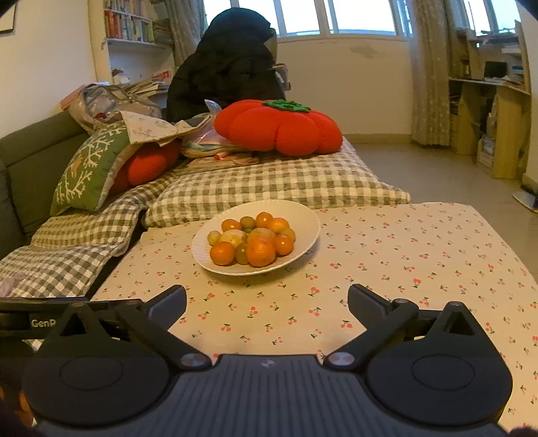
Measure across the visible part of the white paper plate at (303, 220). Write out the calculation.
Real size ~ 21.1 cm
Edge pixels: (192, 252), (319, 222)
Size in pixels = sqrt((319 - 192)**2 + (252 - 222)**2) = 130 px
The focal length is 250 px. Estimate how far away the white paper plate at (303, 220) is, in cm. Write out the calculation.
Distance = focal length * real size / size in pixels = 250 * 21.1 / 130 = 40.6 cm
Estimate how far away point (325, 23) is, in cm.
168.6
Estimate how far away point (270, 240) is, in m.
0.346
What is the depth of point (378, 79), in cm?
187.6
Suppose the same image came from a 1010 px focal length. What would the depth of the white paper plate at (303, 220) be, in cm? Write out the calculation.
Distance = focal length * real size / size in pixels = 1010 * 21.1 / 130 = 163.9 cm
